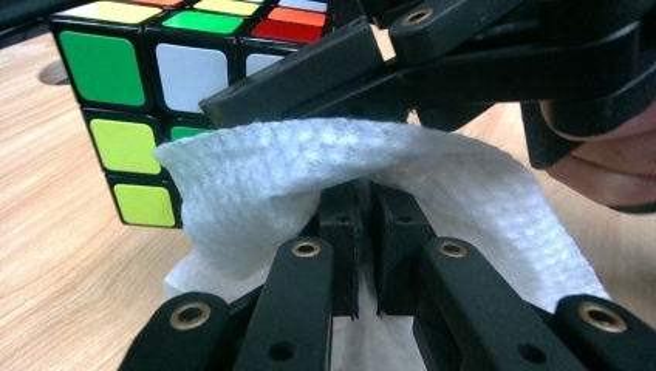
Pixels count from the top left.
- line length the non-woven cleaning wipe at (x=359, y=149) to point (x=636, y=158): 6.5 centimeters
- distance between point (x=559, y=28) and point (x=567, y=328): 5.3 centimeters
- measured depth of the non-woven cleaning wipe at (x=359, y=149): 7.0 centimeters
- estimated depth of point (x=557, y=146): 6.5 centimeters
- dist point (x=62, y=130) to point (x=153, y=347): 26.2 centimeters
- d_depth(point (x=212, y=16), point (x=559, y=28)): 2.7 centimeters
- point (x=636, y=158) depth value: 7.6 centimeters
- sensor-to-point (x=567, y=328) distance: 6.1 centimeters
